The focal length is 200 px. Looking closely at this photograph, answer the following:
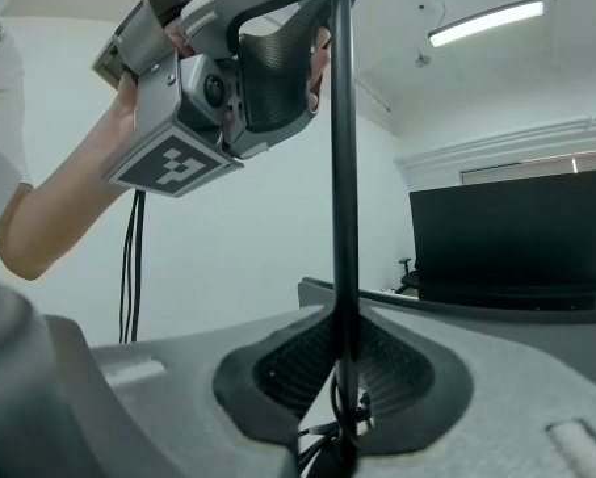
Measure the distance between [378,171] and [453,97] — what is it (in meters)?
1.788

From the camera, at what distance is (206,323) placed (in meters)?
1.324

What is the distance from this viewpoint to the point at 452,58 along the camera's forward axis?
4.848ft

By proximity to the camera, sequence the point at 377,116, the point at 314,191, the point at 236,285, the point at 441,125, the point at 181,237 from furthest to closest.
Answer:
1. the point at 377,116
2. the point at 441,125
3. the point at 314,191
4. the point at 236,285
5. the point at 181,237

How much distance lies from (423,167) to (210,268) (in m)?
3.110

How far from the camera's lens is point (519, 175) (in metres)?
1.595

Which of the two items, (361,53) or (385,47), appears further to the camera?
(361,53)

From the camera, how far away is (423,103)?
2.332 metres

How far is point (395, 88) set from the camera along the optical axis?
7.871ft

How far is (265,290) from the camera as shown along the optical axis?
1.555 m

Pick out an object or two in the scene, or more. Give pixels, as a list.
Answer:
- thin upright stem [343, 142]

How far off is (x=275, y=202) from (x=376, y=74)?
8.465 feet

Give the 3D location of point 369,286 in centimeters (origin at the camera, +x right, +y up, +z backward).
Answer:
(83.9, -59.6, -227.8)

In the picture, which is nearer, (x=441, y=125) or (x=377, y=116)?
(x=441, y=125)

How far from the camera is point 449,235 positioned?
0.348 meters

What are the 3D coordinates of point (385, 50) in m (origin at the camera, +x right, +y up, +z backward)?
(0.948, 2.278, -1.604)

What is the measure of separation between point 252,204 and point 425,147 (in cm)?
276.1

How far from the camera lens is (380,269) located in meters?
2.391
